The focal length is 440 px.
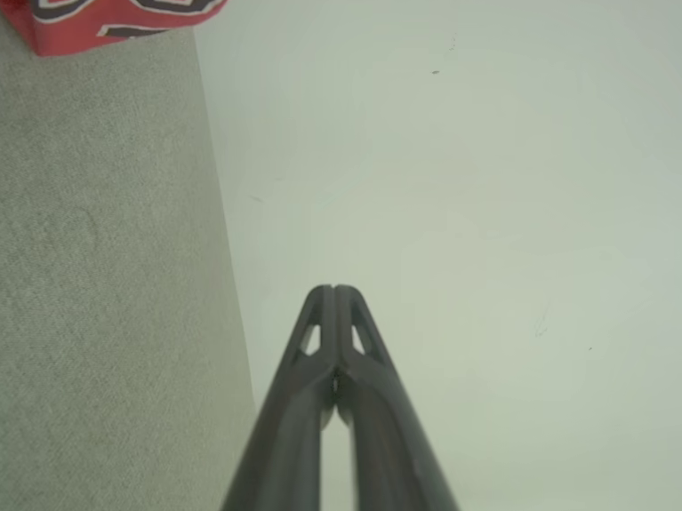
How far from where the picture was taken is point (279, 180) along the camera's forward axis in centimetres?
61.4

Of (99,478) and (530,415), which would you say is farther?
(530,415)

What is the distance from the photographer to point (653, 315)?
636 millimetres

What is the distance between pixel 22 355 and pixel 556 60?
0.59 m

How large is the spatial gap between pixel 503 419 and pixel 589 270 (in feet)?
0.97

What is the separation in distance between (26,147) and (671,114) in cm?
64.0

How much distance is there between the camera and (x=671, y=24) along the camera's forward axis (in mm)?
493

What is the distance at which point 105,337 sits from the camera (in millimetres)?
212

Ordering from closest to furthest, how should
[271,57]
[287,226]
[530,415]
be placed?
[271,57] < [287,226] < [530,415]

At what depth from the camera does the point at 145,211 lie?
0.844 feet

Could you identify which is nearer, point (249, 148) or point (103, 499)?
point (103, 499)

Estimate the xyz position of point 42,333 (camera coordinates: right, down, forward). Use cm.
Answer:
(-12.4, 3.2, 16.8)

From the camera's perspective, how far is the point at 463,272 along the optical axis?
625mm

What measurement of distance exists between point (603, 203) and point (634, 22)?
20.6cm

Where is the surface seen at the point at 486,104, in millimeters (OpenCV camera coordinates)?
(181, -187, 555)

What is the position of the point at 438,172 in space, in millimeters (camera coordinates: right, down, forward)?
(129, -108, 585)

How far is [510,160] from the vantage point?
56.4cm

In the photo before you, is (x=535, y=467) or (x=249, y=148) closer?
(x=249, y=148)

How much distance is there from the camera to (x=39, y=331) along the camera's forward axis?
166 millimetres

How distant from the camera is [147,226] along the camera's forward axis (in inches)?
10.20

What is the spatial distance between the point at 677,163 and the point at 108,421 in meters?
0.66

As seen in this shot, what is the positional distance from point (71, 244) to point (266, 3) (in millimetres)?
448

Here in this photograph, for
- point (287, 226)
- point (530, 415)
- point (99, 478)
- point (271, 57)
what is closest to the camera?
point (99, 478)
